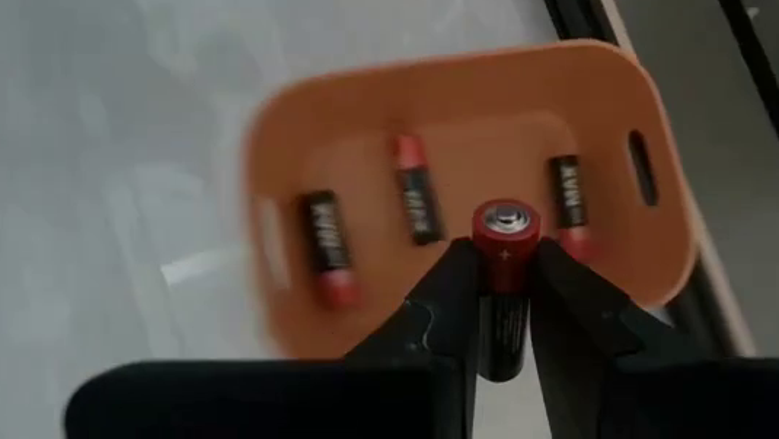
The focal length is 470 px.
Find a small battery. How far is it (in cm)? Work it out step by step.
Location: (505, 220)
Edge pixels: (505, 200), (505, 379)
Size in pixels = 379 - 200 = 179 px
Real size ~ 4.1 cm
Depth = focal length * real size / size in pixels = 470 * 4.1 / 179 = 10.8 cm
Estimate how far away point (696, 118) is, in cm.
125.4
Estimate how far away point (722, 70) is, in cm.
129.4
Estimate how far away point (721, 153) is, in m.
1.253
